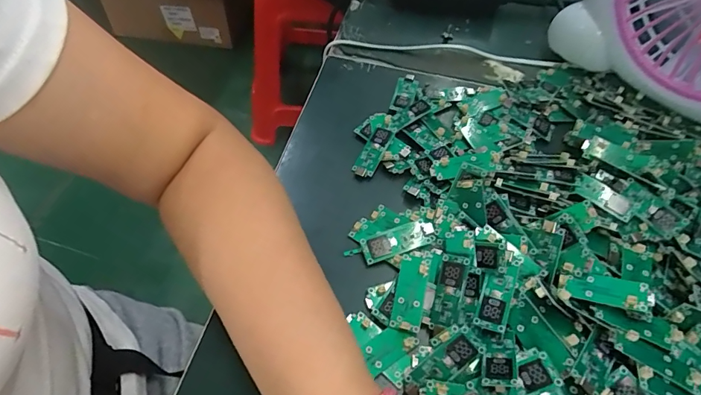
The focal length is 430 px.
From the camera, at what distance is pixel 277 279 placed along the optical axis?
0.223 m

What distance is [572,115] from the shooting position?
14.95 inches

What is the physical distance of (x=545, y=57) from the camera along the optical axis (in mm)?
424

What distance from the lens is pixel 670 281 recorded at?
0.900ft

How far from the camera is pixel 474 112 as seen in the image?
1.228 feet

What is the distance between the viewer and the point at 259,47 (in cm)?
112.6

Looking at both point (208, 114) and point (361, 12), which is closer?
point (208, 114)

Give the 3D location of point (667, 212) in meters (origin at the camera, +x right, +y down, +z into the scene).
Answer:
(0.223, 0.011, 0.303)

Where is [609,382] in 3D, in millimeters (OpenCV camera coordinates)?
(144, 103, 240)

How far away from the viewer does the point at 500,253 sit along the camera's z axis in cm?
26.9

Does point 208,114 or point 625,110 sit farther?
point 625,110

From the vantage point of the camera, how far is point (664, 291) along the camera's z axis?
27.2 centimetres

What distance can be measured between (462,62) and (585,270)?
0.241 m

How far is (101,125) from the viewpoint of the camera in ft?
0.717

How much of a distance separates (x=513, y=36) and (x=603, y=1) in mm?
85

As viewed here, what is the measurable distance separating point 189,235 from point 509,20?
416 millimetres

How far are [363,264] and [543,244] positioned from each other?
0.391 feet

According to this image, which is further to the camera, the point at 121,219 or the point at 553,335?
the point at 121,219

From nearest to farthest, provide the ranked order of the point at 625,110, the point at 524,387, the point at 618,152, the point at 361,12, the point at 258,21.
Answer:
the point at 524,387 < the point at 618,152 < the point at 625,110 < the point at 361,12 < the point at 258,21

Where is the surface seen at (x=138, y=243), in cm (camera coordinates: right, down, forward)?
(-48.3, 10.5, 97.6)

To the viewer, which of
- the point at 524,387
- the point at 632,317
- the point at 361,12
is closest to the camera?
the point at 524,387

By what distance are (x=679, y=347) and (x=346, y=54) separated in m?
0.356

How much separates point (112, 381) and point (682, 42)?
21.32 inches
